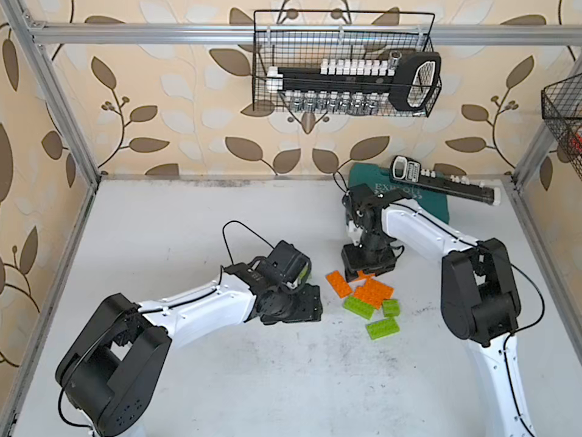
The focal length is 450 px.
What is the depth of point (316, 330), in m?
0.951
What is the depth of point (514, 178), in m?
1.250
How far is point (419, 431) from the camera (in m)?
0.826
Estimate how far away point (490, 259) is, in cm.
62.2
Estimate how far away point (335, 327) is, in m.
0.954
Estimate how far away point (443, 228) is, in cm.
68.4
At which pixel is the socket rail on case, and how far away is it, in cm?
(403, 169), 116.0 cm
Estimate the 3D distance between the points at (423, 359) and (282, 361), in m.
0.285
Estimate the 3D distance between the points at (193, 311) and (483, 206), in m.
0.836
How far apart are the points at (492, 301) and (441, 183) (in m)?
0.559
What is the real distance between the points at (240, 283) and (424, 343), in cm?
48.8
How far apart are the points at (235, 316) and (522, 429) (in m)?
0.446
